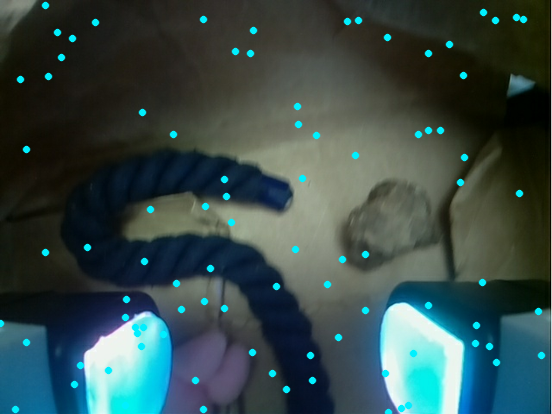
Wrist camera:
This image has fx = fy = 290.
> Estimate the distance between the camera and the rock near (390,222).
Maybe 98 mm.
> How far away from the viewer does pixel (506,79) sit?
It's about 115 mm away.
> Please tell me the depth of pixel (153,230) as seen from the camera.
It's about 115 mm away.
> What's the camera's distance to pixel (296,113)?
About 120 mm.
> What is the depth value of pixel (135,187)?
Its depth is about 107 mm.
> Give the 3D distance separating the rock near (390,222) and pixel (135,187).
Best guess: 94 mm.
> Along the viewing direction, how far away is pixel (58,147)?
About 100 mm from the camera.
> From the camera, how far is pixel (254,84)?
Estimated at 109 mm.
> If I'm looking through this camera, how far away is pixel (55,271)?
The camera is 117 mm from pixel (55,271).
